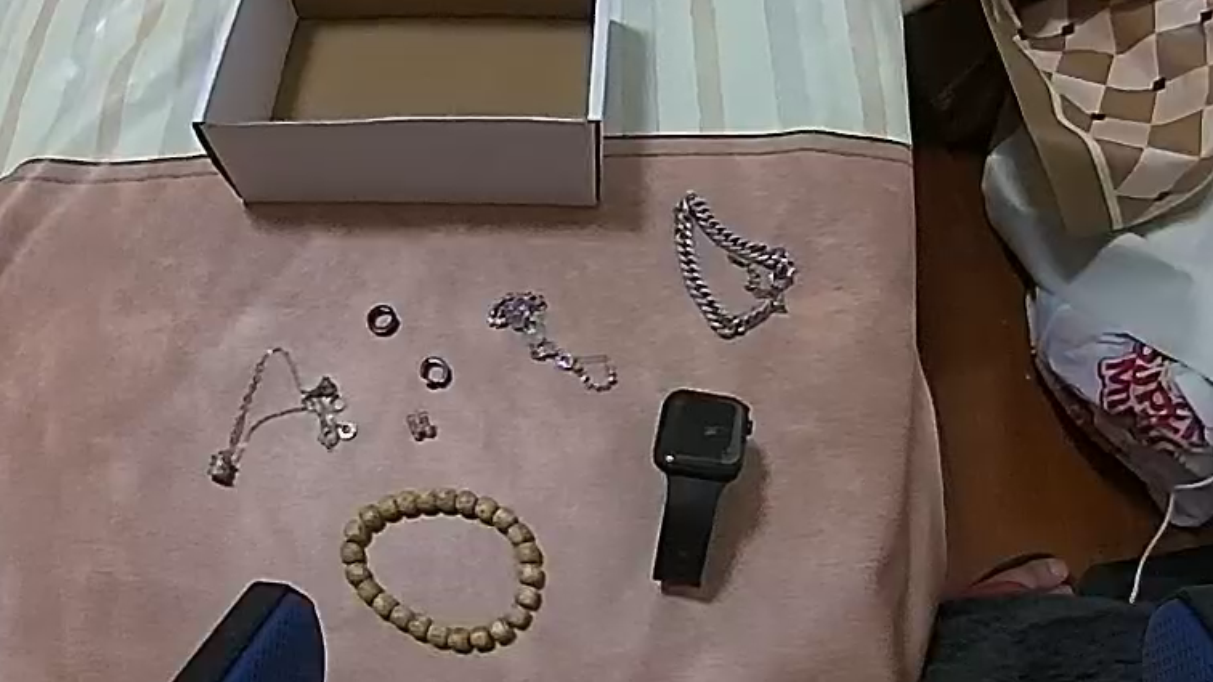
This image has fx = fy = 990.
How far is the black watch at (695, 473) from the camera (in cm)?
39.3
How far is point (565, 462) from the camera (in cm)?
41.3
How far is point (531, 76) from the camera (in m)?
0.491
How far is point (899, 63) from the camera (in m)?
0.530
